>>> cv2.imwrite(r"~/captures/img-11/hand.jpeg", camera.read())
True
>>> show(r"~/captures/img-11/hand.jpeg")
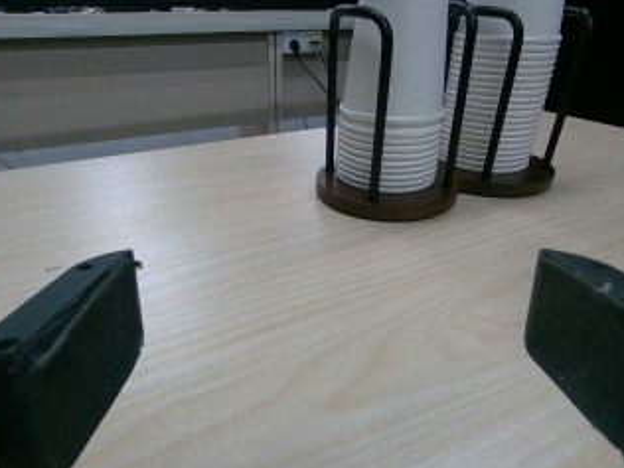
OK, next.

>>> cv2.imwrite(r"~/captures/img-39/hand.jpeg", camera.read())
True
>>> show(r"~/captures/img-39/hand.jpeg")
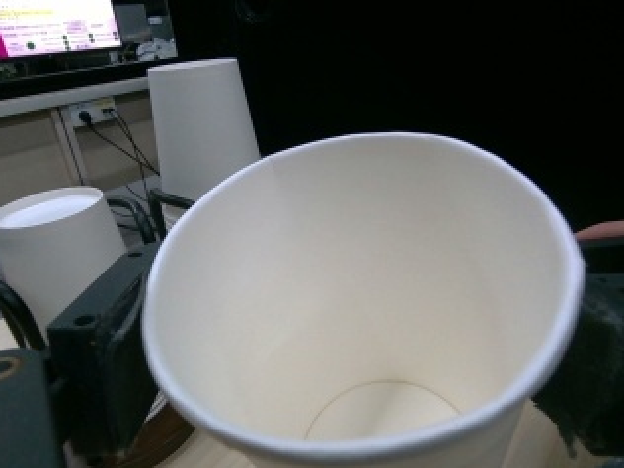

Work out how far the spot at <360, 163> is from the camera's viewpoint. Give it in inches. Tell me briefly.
Maybe 3.8 inches.
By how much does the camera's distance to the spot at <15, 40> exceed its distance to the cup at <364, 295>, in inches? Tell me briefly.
Approximately 60.4 inches.
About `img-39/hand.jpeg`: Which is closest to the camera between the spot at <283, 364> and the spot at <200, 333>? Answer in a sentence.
Pretty sure it's the spot at <200, 333>.
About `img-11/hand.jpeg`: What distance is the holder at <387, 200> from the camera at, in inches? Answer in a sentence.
It's roughly 11.7 inches from the lens.
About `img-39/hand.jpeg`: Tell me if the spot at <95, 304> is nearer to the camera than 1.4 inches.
no
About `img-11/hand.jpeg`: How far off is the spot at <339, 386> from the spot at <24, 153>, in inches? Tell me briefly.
Roughly 69.1 inches.
